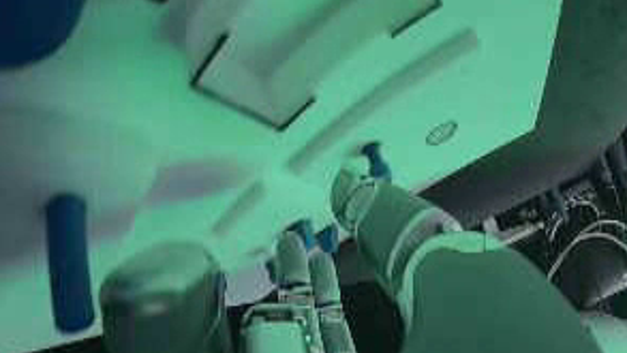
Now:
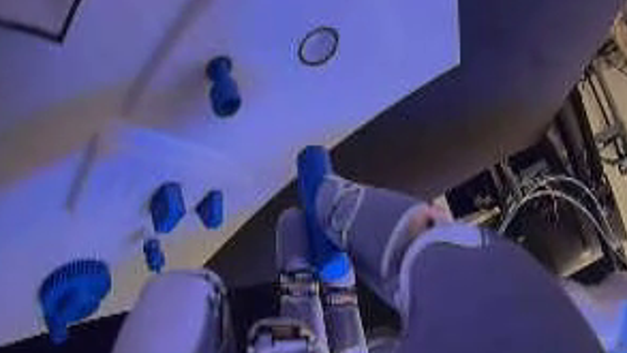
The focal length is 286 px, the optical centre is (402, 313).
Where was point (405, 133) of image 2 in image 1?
[480, 177]
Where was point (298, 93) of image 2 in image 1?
[416, 160]
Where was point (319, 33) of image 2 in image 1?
[445, 125]
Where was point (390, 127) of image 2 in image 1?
[471, 174]
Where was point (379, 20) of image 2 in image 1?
[485, 112]
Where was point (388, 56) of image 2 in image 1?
[484, 133]
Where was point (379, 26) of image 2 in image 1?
[484, 116]
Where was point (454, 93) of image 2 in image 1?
[525, 147]
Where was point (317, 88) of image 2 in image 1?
[430, 156]
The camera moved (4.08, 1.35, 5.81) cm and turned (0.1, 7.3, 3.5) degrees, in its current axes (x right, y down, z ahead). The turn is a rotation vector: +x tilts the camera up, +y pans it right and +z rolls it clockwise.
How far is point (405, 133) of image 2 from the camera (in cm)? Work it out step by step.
Same point in image 1: (480, 177)
Lens distortion: too large to triangulate
Depth ~ 27.3 cm
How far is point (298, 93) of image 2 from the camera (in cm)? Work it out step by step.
Same point in image 1: (416, 160)
Lens distortion: too large to triangulate
Depth ~ 14.5 cm
